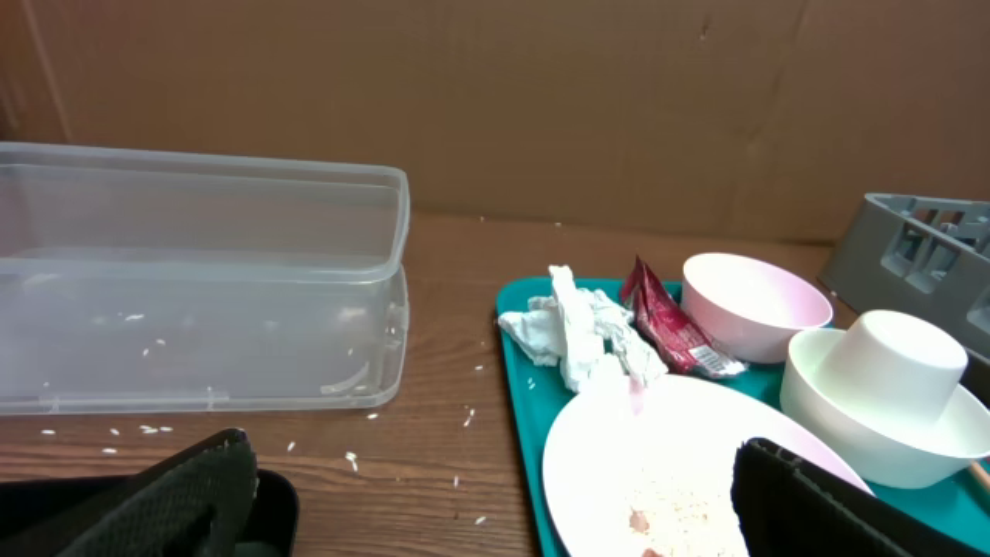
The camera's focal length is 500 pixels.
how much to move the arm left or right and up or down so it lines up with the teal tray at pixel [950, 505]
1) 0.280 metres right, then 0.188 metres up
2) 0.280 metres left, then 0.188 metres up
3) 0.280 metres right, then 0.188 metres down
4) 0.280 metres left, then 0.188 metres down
3
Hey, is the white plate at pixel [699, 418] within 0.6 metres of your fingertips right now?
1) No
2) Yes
2
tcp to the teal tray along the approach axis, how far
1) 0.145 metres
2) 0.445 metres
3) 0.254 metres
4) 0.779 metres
1
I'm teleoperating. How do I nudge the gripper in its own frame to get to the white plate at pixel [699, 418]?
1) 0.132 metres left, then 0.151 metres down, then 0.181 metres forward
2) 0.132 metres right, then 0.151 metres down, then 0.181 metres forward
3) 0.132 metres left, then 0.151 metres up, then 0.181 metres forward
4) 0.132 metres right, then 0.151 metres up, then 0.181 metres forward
2
